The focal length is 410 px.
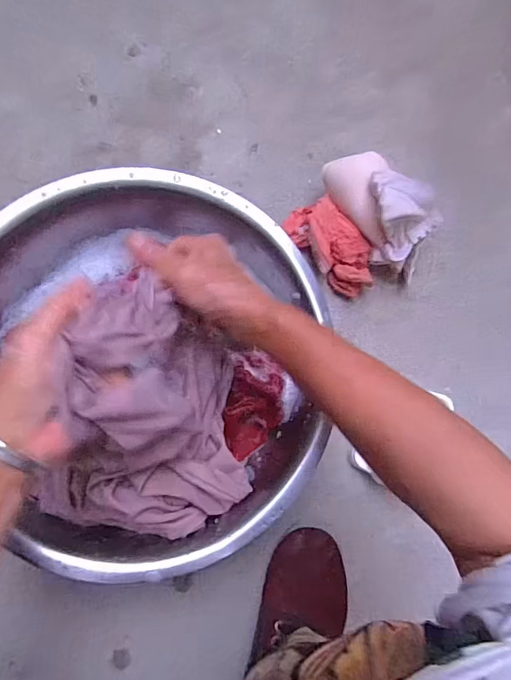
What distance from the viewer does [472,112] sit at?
1.980 ft

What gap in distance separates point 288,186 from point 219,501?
392 millimetres

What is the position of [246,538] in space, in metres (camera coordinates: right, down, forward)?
(-0.008, 0.176, 0.364)

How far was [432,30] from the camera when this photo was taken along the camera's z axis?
600 mm

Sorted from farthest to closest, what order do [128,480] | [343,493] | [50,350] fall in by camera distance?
[343,493], [128,480], [50,350]

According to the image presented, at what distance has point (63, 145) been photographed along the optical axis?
19.82 inches

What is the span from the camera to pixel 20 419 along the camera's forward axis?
23.6 cm

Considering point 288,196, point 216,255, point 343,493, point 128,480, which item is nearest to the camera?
point 216,255

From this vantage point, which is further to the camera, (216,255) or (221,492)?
(221,492)

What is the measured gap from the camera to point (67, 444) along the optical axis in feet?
0.843

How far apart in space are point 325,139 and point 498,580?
52.7cm

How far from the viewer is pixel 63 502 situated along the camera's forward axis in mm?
368

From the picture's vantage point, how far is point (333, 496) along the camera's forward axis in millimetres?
486

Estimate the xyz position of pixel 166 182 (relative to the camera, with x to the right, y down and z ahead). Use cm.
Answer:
(-8.6, -15.2, 39.6)

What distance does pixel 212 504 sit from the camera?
373 millimetres

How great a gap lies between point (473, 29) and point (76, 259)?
0.651 metres

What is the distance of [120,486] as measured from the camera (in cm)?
34.4

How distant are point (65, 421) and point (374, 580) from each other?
1.309ft

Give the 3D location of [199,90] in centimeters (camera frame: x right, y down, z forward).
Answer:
(-7.2, -32.4, 53.5)

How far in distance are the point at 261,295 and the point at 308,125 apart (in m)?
0.372

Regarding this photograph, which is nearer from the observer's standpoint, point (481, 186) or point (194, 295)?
point (194, 295)

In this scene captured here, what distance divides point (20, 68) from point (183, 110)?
20.0cm

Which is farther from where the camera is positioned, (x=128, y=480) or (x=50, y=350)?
(x=128, y=480)
